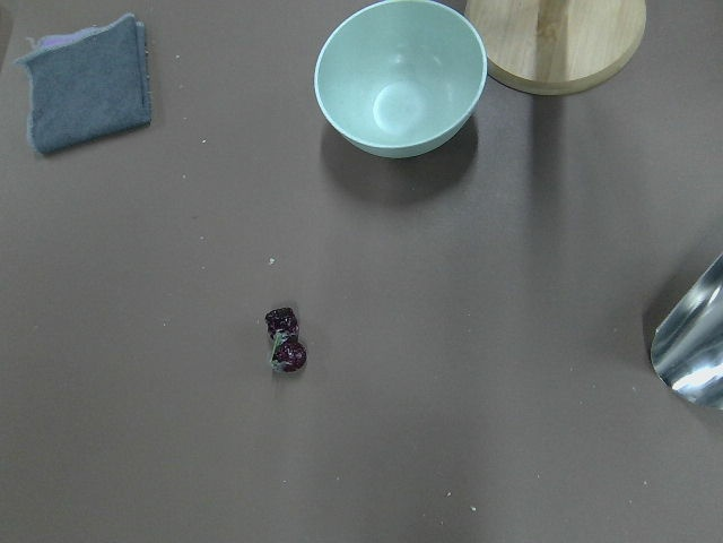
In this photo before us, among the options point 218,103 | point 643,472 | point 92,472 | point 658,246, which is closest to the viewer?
point 643,472

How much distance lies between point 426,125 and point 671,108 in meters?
0.20

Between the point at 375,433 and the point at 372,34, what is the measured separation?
12.69 inches

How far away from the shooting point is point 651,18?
44.0 cm

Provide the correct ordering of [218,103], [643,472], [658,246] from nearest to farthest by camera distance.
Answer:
[643,472], [658,246], [218,103]

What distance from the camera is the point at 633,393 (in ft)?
1.21

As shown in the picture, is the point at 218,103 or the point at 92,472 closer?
the point at 92,472

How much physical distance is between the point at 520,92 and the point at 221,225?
11.07 inches

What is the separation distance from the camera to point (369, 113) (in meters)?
0.45

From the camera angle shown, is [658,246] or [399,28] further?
[399,28]

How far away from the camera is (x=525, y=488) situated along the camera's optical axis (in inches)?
14.42

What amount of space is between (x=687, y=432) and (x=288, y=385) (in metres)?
0.29

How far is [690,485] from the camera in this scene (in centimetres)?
34.9

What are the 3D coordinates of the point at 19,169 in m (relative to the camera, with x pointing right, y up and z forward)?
(-0.339, 0.100, 0.515)

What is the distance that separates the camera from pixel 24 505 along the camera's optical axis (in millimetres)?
427

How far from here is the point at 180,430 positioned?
1.378ft

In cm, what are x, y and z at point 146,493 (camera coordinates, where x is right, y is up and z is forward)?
(-17.1, -17.7, 41.2)

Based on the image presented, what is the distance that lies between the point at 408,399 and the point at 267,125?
274 millimetres

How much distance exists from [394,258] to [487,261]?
2.89 inches

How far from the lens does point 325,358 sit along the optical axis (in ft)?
1.36

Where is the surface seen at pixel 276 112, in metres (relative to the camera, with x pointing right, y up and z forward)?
(-0.080, 0.144, 0.480)

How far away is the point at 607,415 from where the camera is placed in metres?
0.37

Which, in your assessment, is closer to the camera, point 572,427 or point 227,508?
point 572,427
